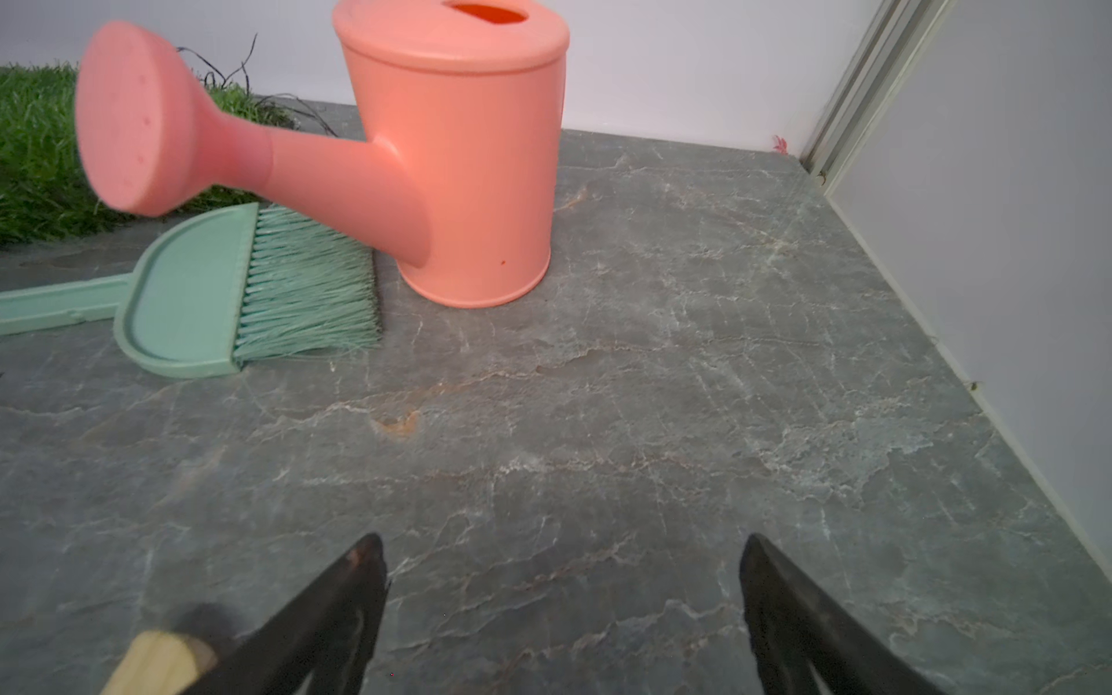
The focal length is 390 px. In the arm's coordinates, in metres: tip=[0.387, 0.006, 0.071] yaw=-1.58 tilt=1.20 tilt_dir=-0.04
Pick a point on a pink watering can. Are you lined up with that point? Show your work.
Pink watering can: pixel (457, 157)
Where the gripper would land if lowered vertically: (548, 608)
Offset right in the picture ≈ -0.044 m
Offset up in the picture ≈ 0.127 m
Picture right, in the arm's axes = (cos(yaw), sin(yaw)) = (cos(-1.58), sin(-1.58)) = (-0.009, -1.000)
Picture up, in the arm's axes = (-sin(yaw), cos(yaw)) = (1.000, -0.009)
Move = offset right × picture right + offset up × picture up = -0.044 × (-0.009, -1.000) + 0.127 × (1.000, -0.009) = (0.127, 0.043) m
Target = tip + move = (0.387, 0.006) + (0.127, 0.043) = (0.514, 0.049) m
Distance to move = √(0.127² + 0.043²) = 0.134 m
Lined up (within 0.02 m)? 0.134 ≥ 0.02, so no
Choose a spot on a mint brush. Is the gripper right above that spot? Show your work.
Mint brush: pixel (240, 295)
Where the gripper would land if lowered vertically: (548, 608)
Offset right in the picture ≈ -0.162 m
Offset up in the picture ≈ 0.122 m
Picture right, in the arm's axes = (cos(yaw), sin(yaw)) = (cos(-1.58), sin(-1.58)) = (-0.009, -1.000)
Picture up, in the arm's axes = (-sin(yaw), cos(yaw)) = (1.000, -0.009)
Move = offset right × picture right + offset up × picture up = -0.162 × (-0.009, -1.000) + 0.122 × (1.000, -0.009) = (0.123, 0.161) m
Target = tip + move = (0.387, 0.006) + (0.123, 0.161) = (0.510, 0.167) m
Distance to move = √(0.123² + 0.161²) = 0.203 m
Lined up (within 0.02 m)? 0.203 ≥ 0.02, so no
